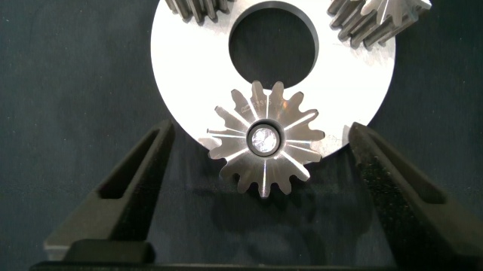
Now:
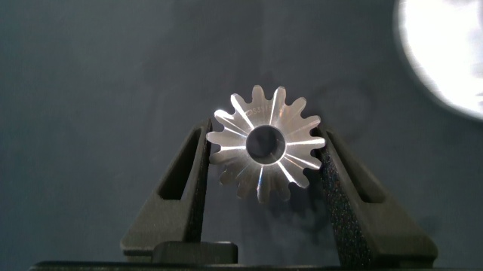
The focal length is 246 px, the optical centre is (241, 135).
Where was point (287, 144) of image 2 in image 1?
moved
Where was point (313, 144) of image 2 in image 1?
moved
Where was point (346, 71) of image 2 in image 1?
[115, 147]
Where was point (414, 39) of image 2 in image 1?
[173, 99]
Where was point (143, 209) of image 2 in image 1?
on the gripper
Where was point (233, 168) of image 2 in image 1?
moved
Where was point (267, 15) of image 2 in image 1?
[8, 104]
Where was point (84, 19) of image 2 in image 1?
out of view
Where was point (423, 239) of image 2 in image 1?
on the gripper
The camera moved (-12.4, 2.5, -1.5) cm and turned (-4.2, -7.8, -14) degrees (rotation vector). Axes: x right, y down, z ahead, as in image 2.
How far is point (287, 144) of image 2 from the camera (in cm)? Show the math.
Same point in image 1: it moved, so can't triangulate
Depth by eye ≈ 10.0 cm
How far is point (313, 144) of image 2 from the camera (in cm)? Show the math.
Same point in image 1: it moved, so can't triangulate
Depth by eye ≈ 10.0 cm
